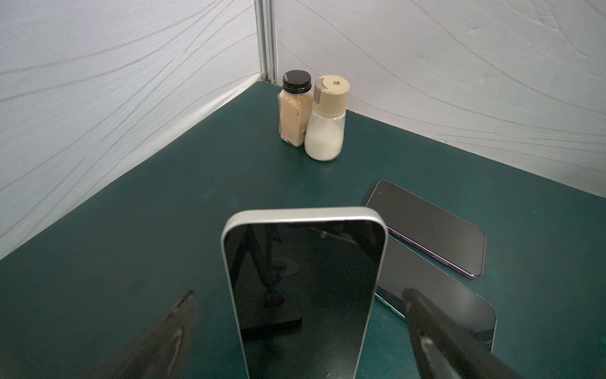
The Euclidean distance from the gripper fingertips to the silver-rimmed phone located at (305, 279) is 0.01 m.
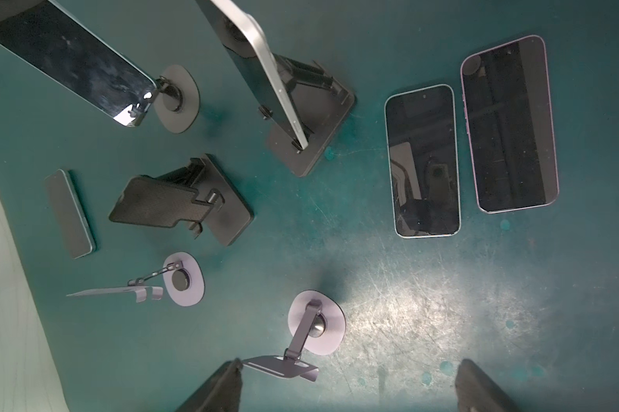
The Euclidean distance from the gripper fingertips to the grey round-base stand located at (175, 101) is 0.43 m.
